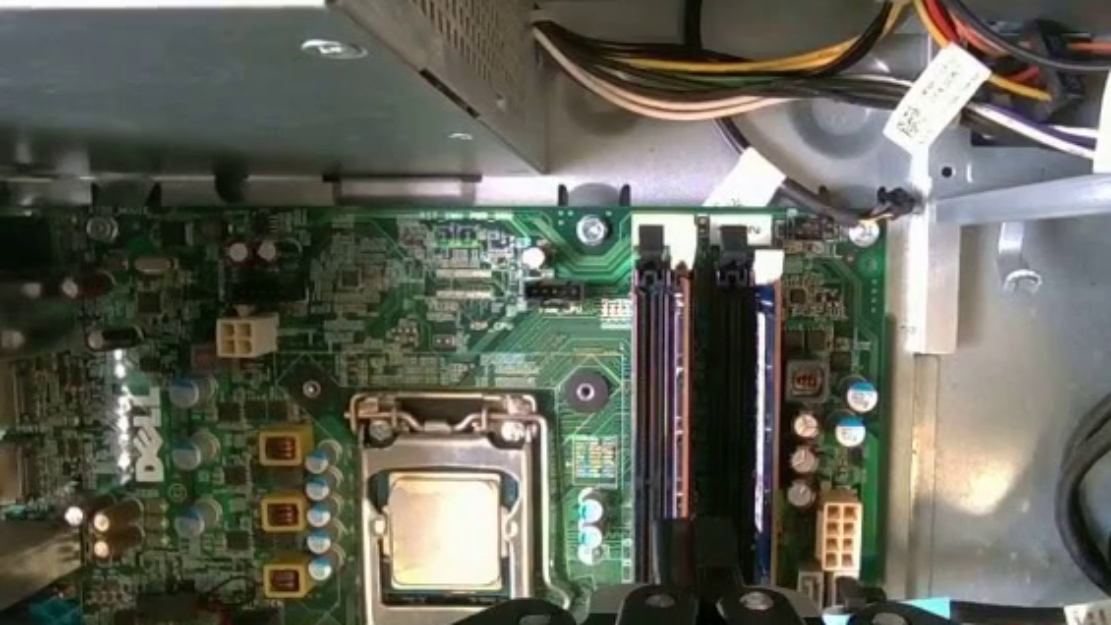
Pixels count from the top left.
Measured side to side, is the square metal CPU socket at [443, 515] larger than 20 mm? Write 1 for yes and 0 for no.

1

